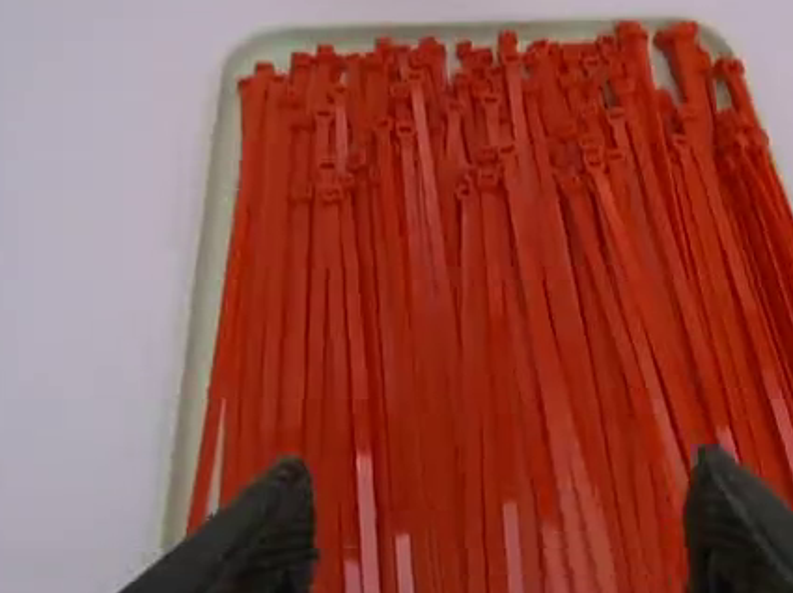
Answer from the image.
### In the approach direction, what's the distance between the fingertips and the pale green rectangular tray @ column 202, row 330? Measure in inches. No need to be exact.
7 inches

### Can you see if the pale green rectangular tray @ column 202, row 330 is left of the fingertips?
Yes

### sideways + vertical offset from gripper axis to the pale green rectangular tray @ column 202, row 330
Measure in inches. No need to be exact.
5 inches to the left, 4 inches down

